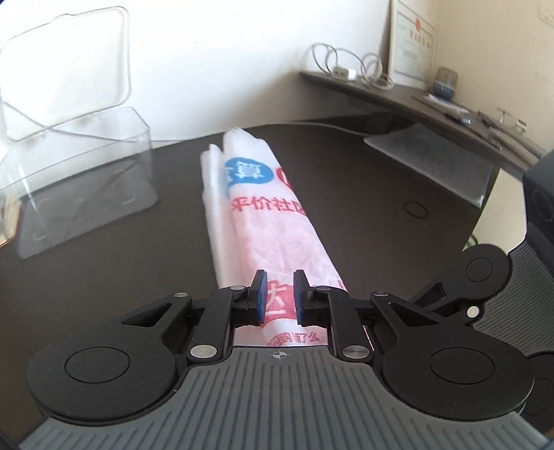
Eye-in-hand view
larger camera distance the spot at pixel <288, 320> or the spot at pixel <276, 27> = The spot at pixel <276, 27>
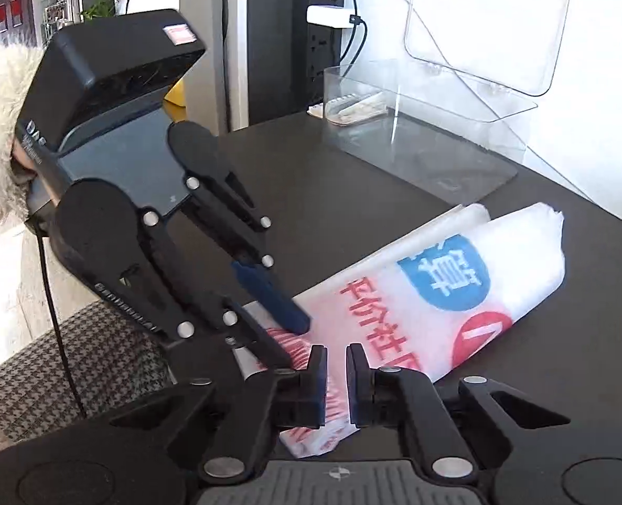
larger camera distance the spot at pixel <448, 498> or the spot at pixel <536, 410> = The spot at pixel <536, 410>
